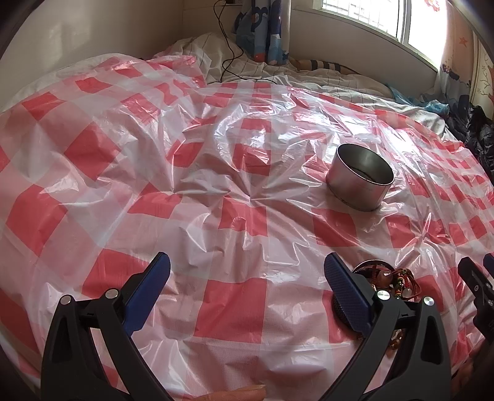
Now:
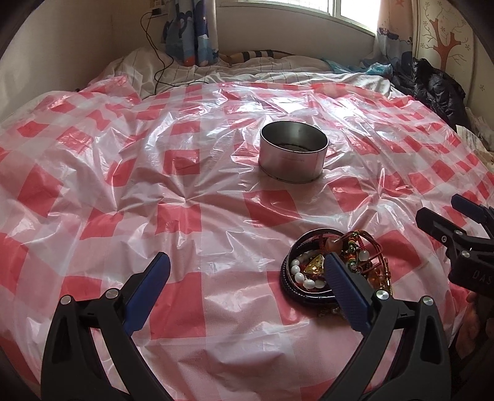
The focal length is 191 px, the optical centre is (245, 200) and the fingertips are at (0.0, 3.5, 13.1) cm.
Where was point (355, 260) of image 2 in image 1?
[400, 296]
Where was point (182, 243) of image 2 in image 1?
[248, 245]
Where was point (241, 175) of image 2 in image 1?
[310, 188]
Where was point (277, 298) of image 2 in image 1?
[328, 316]
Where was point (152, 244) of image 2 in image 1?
[213, 237]
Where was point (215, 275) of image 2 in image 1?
[280, 285]
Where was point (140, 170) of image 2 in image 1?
[208, 157]
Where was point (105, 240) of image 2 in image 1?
[159, 220]
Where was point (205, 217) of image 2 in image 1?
[272, 222]
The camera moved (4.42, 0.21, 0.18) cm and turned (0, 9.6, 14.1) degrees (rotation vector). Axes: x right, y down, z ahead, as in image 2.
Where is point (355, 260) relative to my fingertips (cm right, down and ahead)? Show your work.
Match in image 1: (400, 296)
Lens distortion: too large to triangulate
Estimated depth: about 13.0 cm
Right of the camera: about 8.9 cm
Down from the camera: about 4.9 cm
Offset = (right, down, depth) - fingertips = (8.9, 4.9, 13.0) - (0.0, 3.5, 13.1) = (8.9, 1.4, -0.1) cm
Between the fingers? no
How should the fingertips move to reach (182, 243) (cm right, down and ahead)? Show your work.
Match in image 1: (248, 245)
Lens distortion: too large to triangulate
Estimated depth: about 17.6 cm
Right of the camera: about -6.2 cm
Down from the camera: about 4.2 cm
Offset = (right, down, depth) - fingertips = (-6.2, 4.2, 17.6) - (0.0, 3.5, 13.1) = (-6.2, 0.7, 4.5) cm
Between the fingers? no
